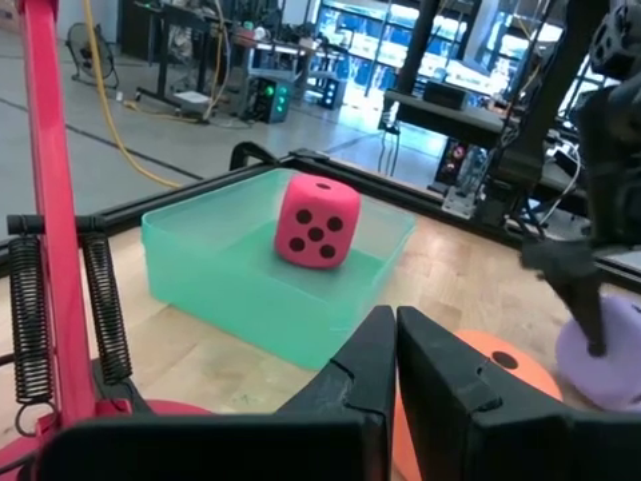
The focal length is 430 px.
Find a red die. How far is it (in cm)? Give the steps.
Position in the image: (319, 211)
Edges: (306, 267), (328, 179)
Apparent span = √((328 - 306)² + (267 - 179)²) = 91 px
True span ≈ 10.0 cm
Depth = focal length × true span / apparent span = 430 × 10.0 / 91 = 47.3 cm
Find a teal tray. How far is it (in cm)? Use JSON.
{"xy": [290, 307], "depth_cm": 31.3}
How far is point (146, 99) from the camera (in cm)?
413.8
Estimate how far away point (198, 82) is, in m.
4.300
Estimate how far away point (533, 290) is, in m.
0.617
